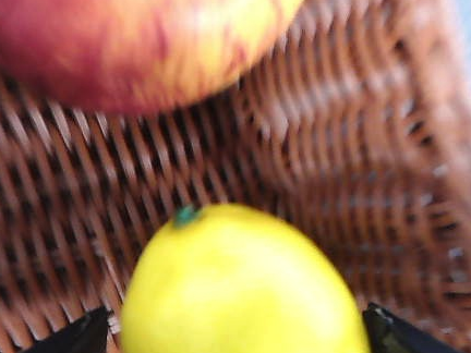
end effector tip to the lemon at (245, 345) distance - 2.9 cm
